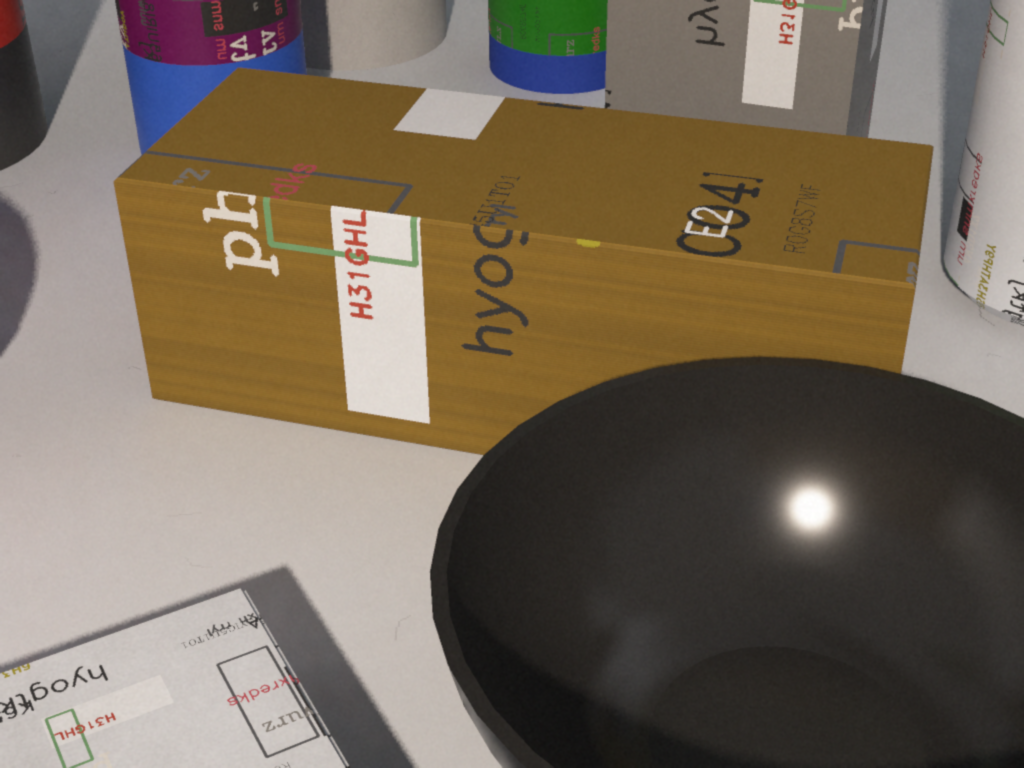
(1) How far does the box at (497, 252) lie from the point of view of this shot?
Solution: 13.3 inches
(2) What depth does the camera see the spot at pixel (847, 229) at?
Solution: 13.1 inches
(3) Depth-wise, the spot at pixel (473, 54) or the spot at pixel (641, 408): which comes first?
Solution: the spot at pixel (641, 408)
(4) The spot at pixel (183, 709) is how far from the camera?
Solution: 10.6 inches
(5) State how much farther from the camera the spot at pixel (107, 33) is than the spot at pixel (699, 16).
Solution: 7.1 inches
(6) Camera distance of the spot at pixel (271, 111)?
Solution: 15.2 inches
